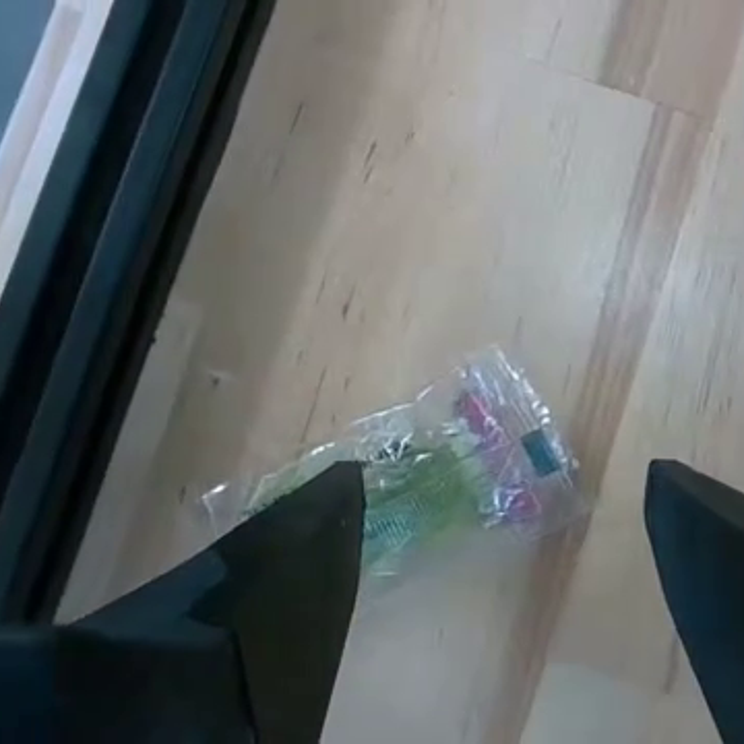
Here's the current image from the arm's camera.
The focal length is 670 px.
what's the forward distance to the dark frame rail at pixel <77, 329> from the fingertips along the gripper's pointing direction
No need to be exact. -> Something like 0.02 m.
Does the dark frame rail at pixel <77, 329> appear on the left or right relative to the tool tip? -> Left for the dark frame rail at pixel <77, 329>.
